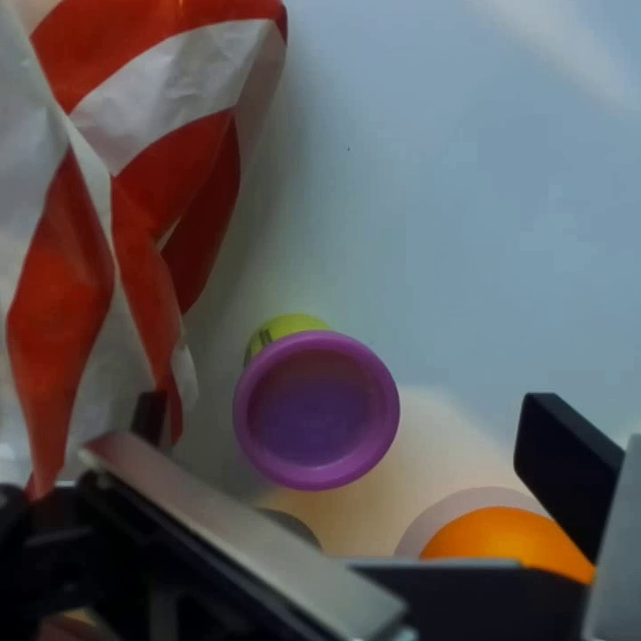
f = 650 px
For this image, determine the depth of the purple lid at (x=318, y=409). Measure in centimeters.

19.4 cm

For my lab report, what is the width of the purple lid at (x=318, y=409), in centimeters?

5.0 cm

